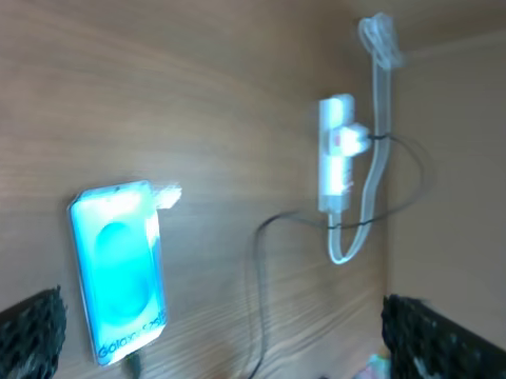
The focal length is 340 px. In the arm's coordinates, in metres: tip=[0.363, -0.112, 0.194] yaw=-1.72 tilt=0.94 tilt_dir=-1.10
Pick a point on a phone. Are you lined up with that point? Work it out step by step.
Phone: pixel (112, 211)
Going straight down, the gripper lands at: (5, 243)
Gap right in the picture ≈ 0.077 m
Gap up in the picture ≈ 0.023 m
Picture right, in the arm's axes = (cos(yaw), sin(yaw)) = (cos(-1.72), sin(-1.72)) = (-0.149, -0.989)
Picture up, in the arm's axes = (-sin(yaw), cos(yaw)) = (0.989, -0.149)
Move = gap right * picture right + gap up * picture up = 0.077 * (-0.149, -0.989) + 0.023 * (0.989, -0.149) = (0.011, -0.080) m
Target = tip + move = (0.363, -0.112) + (0.011, -0.080) = (0.374, -0.192) m
Distance to move = sqrt(0.011^2 + (-0.080)^2) = 0.081 m
Lined up (within 0.02 m)? 0.081 >= 0.02, so no
